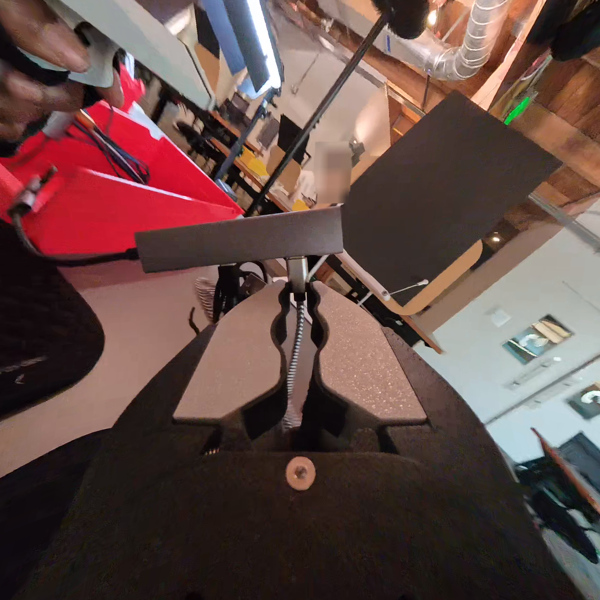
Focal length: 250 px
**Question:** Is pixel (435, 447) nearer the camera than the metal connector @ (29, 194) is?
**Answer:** yes

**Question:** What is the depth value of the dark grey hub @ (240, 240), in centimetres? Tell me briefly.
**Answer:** Estimated at 11.9 cm.

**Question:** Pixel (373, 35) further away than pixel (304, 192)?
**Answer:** no

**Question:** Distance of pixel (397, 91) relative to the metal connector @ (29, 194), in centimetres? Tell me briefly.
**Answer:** Straight line: 542.6 cm.

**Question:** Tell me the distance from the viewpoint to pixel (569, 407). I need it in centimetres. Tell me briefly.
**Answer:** 380.7 cm or so.

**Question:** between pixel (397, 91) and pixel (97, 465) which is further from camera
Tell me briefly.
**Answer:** Pixel (397, 91) is deeper.

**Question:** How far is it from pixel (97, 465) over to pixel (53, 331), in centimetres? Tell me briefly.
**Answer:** approx 18.5 cm

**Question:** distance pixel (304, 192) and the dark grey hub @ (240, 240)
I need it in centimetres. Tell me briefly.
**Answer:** I get 232.9 cm.

